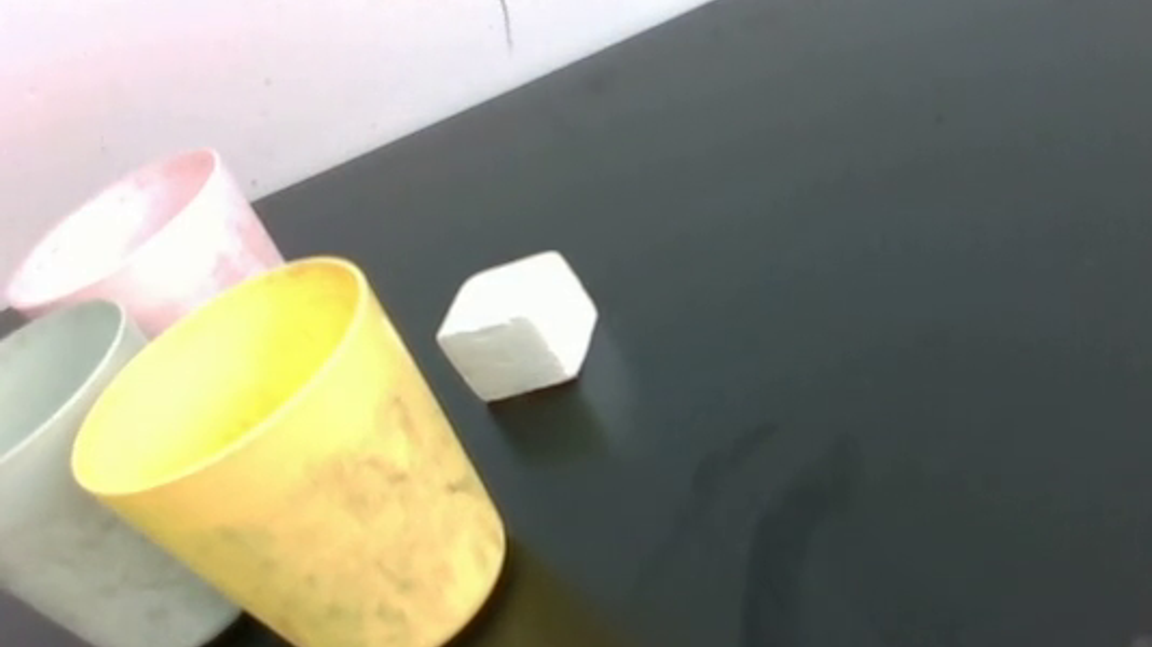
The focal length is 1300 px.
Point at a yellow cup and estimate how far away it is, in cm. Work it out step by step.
Location: (303, 471)
Opposite edges: (182, 560), (438, 408)
Size in the image = √((438 − 182)² + (560 − 408)²) = 298 px
True size ≈ 5.6 cm
Depth = focal length × true size ÷ size in the image = 1300 × 5.6 ÷ 298 = 24.4 cm
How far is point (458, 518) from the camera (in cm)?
27.4
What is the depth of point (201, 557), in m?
0.247
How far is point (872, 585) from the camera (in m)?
0.241
